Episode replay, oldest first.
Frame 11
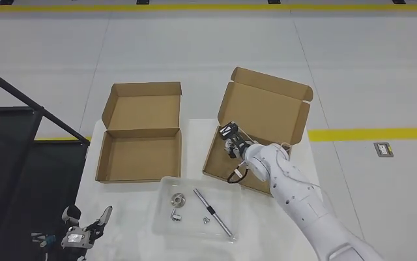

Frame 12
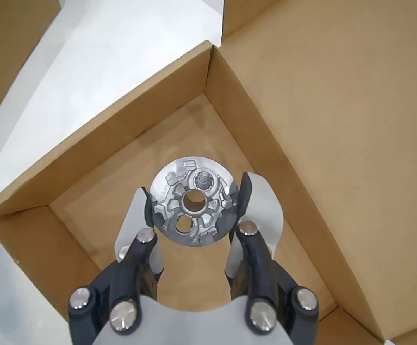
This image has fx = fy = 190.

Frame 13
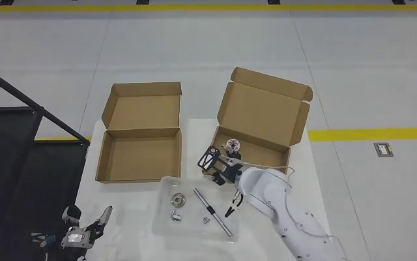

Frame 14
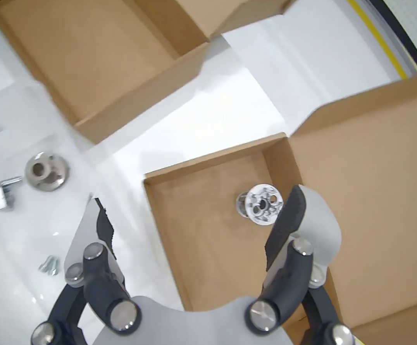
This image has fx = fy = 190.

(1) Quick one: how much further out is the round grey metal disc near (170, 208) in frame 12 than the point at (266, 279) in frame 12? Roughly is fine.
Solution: 54 millimeters
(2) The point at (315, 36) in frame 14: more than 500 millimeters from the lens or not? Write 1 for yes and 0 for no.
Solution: 1
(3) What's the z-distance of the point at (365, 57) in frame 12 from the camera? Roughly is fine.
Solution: 120 millimeters
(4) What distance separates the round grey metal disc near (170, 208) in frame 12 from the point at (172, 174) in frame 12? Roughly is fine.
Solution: 22 millimeters
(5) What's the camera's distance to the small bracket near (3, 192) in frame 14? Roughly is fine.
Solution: 235 millimeters
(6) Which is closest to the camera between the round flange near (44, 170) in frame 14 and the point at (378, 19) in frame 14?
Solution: the round flange near (44, 170) in frame 14
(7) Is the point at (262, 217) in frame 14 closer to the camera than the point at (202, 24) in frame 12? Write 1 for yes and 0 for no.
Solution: 0
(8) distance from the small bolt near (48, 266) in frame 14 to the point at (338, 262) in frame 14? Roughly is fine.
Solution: 414 millimeters
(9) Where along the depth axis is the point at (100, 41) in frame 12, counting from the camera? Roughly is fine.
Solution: 193 millimeters
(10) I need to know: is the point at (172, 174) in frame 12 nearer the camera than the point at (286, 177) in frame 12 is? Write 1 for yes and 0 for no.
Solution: 1
